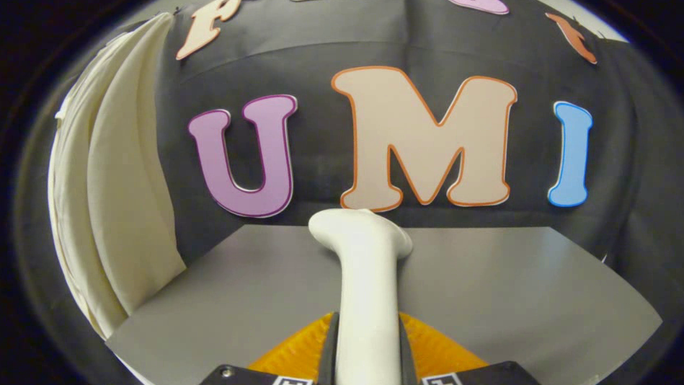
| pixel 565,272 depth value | 6.2 inches |
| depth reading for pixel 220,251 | 11.4 inches |
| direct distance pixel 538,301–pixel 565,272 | 3.3 inches |
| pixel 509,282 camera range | 6.6 inches |
